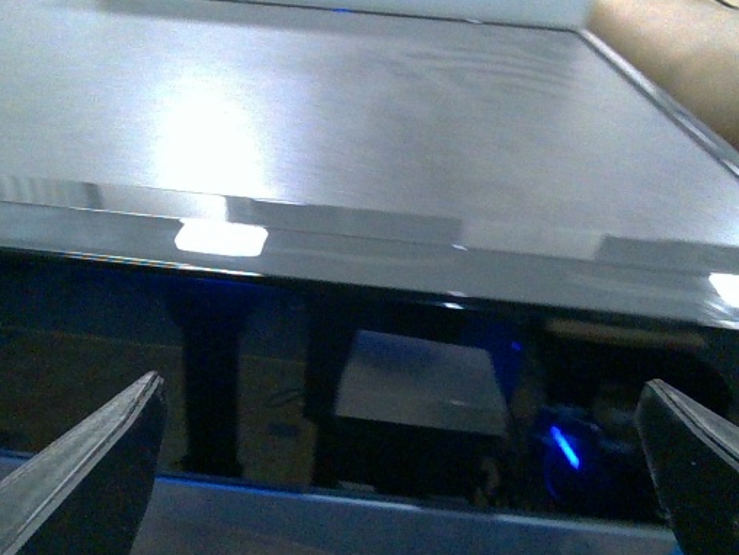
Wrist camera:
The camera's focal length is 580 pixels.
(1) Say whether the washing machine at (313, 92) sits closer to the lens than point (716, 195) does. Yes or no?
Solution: no
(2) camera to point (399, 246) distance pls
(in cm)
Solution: approx. 21.8 cm
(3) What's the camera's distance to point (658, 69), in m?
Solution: approx. 0.720 m
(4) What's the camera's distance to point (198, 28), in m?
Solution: approx. 0.499 m
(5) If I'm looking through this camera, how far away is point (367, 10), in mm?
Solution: approx. 624 mm
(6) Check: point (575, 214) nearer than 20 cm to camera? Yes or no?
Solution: no
